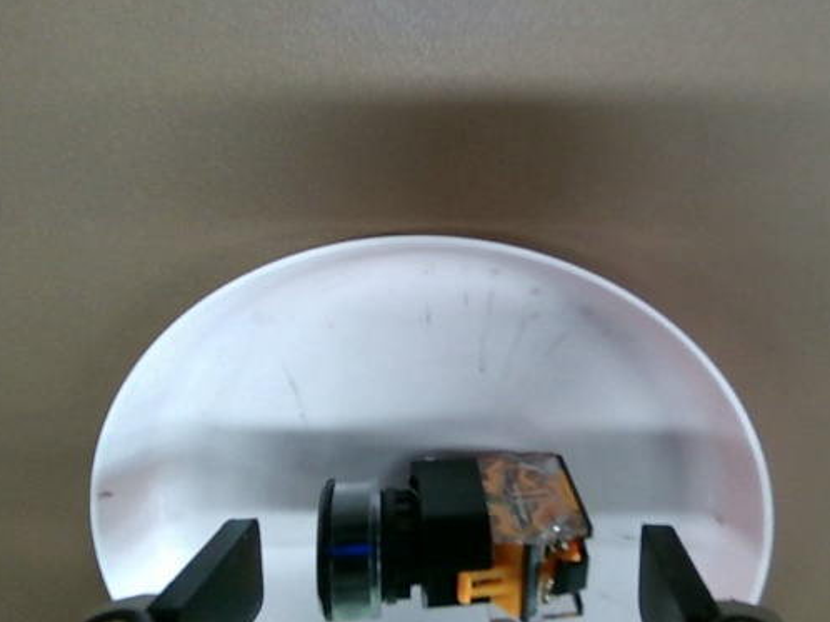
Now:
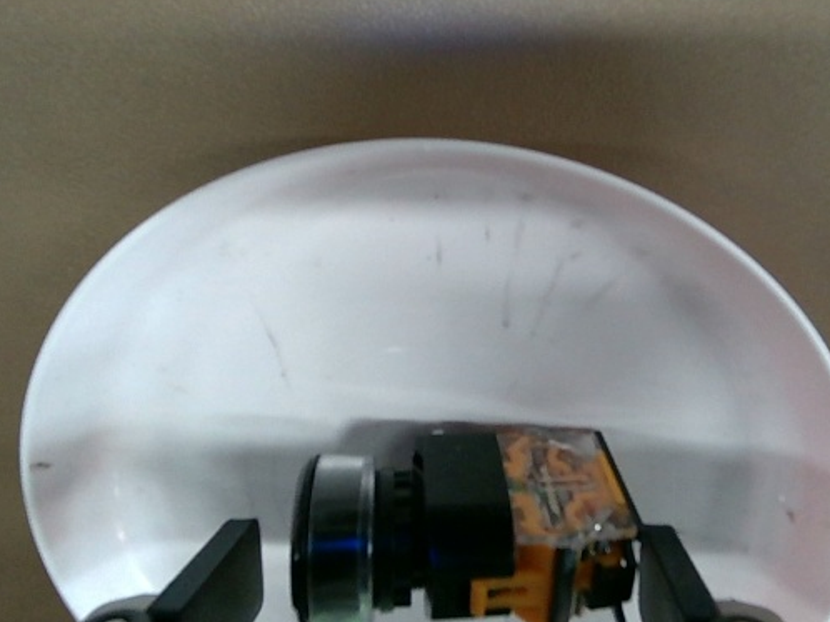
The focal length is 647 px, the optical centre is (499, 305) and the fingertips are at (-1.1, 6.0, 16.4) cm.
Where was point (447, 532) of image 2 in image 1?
[438, 535]
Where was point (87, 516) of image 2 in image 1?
[139, 535]
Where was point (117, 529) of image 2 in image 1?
[163, 546]
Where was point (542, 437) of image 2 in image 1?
[514, 461]
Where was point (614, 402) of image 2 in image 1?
[569, 428]
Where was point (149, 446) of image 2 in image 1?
[191, 475]
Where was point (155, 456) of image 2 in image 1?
[197, 483]
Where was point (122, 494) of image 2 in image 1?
[168, 516]
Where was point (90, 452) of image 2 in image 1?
[144, 482]
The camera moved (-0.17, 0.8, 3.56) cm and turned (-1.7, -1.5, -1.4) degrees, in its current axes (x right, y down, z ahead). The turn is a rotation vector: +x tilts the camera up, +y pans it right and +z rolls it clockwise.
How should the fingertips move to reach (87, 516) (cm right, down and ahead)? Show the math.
In image 1: (139, 535)
Lens distortion: small
Without the rotation = (139, 535) rotated by (1.7, 1.5, 1.4) degrees = (159, 502)
Disparity in x = 159 − 87 = 72 px
Pixels from centre = 159 − 499 = -340 px
Depth = (focal length × move right − pixels from centre × move ahead) / disparity = (647 × (-0.17) − (-340) × 3.56) / 72 = (-109.99 − (-1210.4)) / 72 = 1100.41 / 72 = 15.3 cm
Right of the camera ≈ -9.9 cm
Down from the camera ≈ 5.1 cm
Offset = (right, down, depth) − fingertips = (-9.9, 5.1, 15.3) − (-1.1, 6.0, 16.4) = (-8.8, -0.9, -1.1) cm
Between the fingers? no
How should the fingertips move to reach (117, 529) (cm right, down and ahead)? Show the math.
In image 1: (163, 546)
Lens distortion: small
Without the rotation = (163, 546) rotated by (1.7, 1.5, 1.4) degrees = (182, 514)
Disparity in x = 182 − 117 = 65 px
Pixels from centre = 182 − 499 = -317 px
Depth = (focal length × move right − pixels from centre × move ahead) / disparity = (647 × (-0.17) − (-317) × 3.56) / 65 = (-109.99 − (-1128.52)) / 65 = 1018.53 / 65 = 15.7 cm
Right of the camera = (x − centre x) × depth / focal length = (117 − 499) × 15.7 / 647 = -9.3 cm
Down from the camera = (y − centre y) × depth / focal length = (529 − 305) × 15.7 / 647 = 5.4 cm
Offset = (right, down, depth) − fingertips = (-9.3, 5.4, 15.7) − (-1.1, 6.0, 16.4) = (-8.2, -0.6, -0.7) cm
Between the fingers? no
